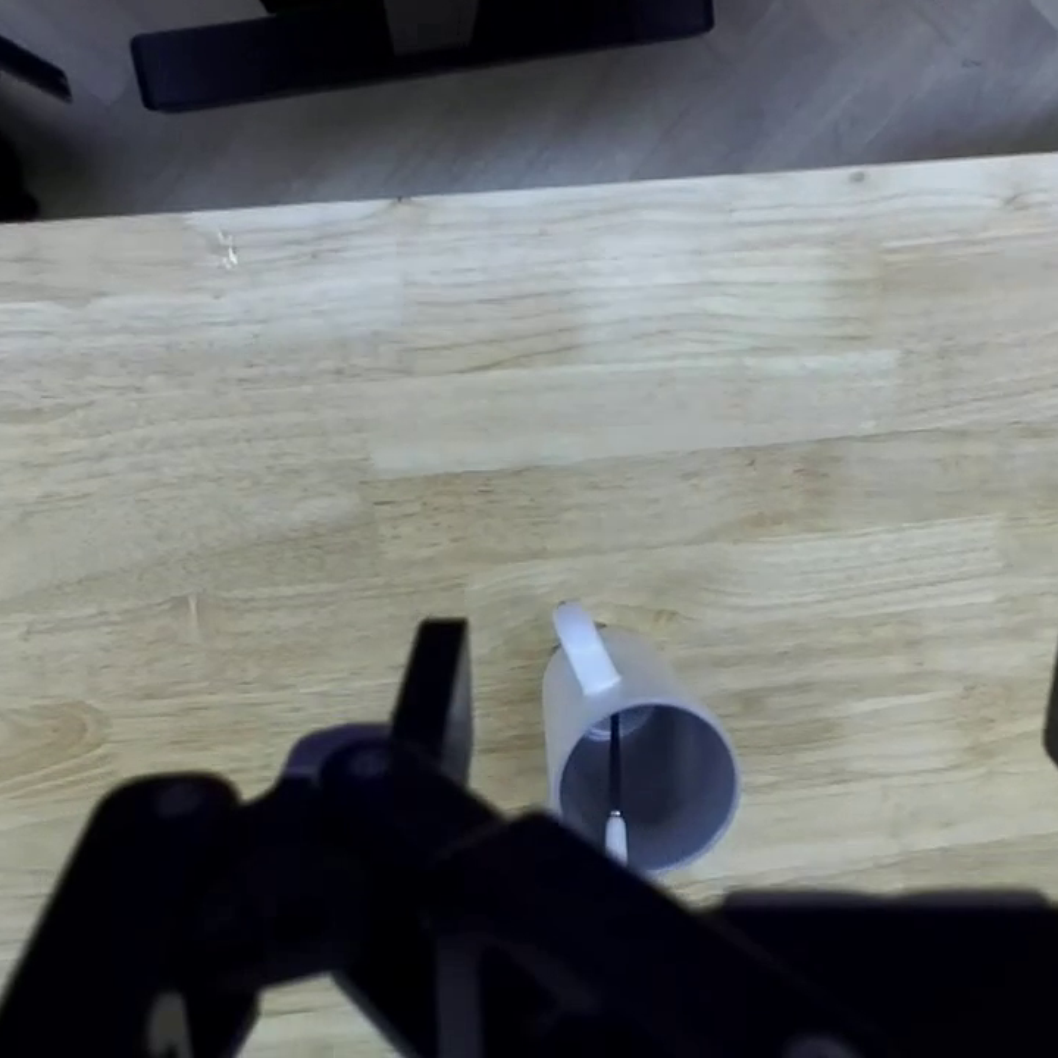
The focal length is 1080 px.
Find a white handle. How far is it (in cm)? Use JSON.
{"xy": [581, 644], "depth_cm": 47.9}
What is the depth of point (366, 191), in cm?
124.2
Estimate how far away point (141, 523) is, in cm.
54.5
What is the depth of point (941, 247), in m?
0.561
